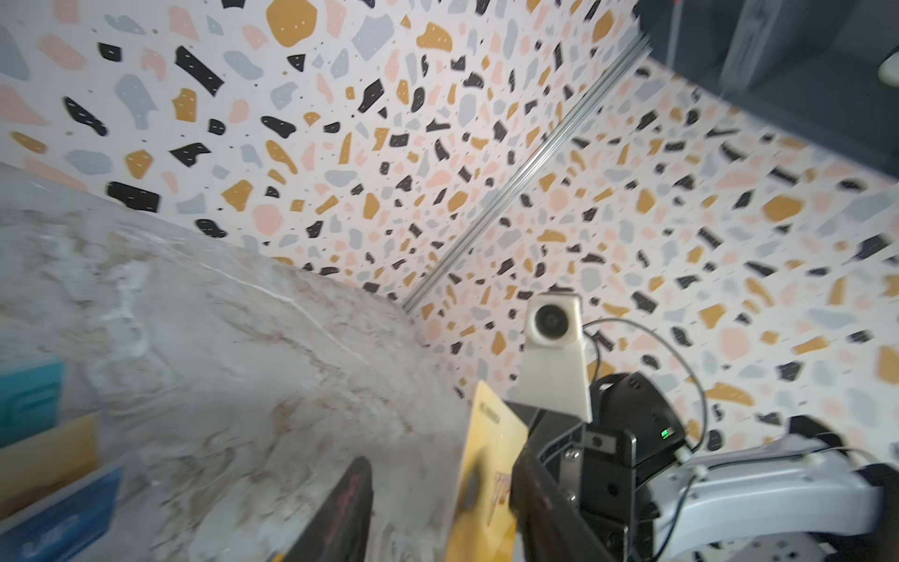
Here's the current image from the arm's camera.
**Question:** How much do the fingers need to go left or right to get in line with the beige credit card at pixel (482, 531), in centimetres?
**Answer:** 1.4cm right.

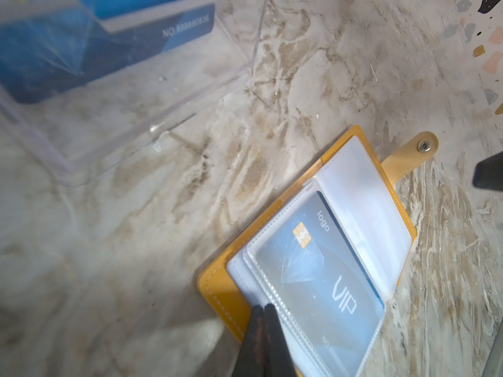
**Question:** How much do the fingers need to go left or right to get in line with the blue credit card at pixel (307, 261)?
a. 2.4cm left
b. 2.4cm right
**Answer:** b

